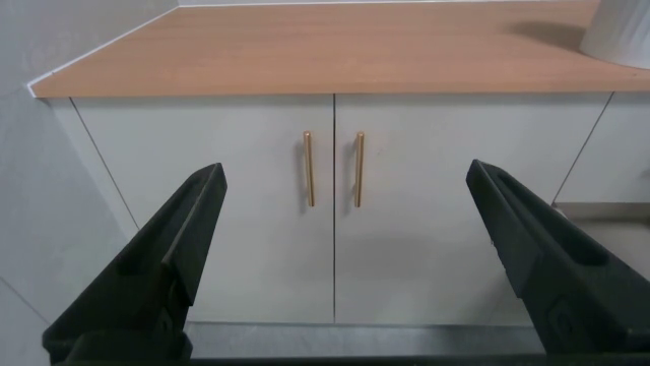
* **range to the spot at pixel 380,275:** 77.0cm
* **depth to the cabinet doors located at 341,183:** 58.5cm
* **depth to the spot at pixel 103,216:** 62.0cm
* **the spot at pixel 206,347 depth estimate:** 97.9cm
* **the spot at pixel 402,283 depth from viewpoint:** 79.1cm
